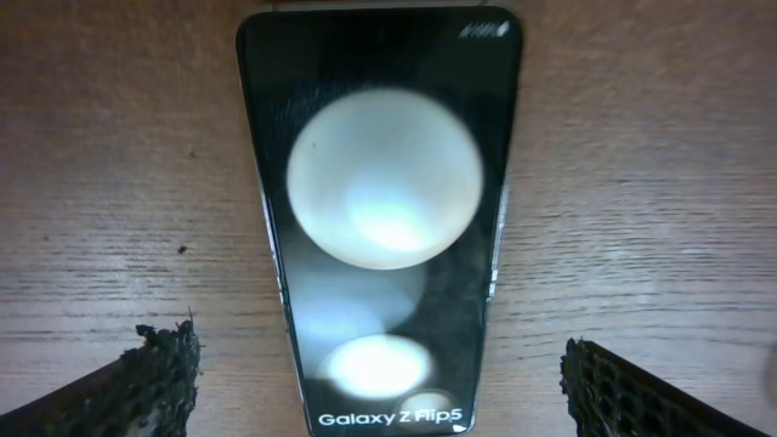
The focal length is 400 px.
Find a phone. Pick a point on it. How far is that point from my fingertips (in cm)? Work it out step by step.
Where the fingertips would meet: at (385, 359), depth ≈ 9.5 cm
Phone: at (370, 68), depth ≈ 10.4 cm
Ahead = object depth − fingertip depth = 10.4 − 9.5 = 0.9 cm
Right of the fingertips ≈ -0.4 cm
Down from the fingertips ≈ -7.4 cm
Distance = √(ahead² + right² + down²) = √(0.9² + (-0.4)² + (-7.4)²) = 7.5 cm
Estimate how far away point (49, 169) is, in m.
0.120
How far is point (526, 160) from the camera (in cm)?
12.3
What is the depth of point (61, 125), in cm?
11.4
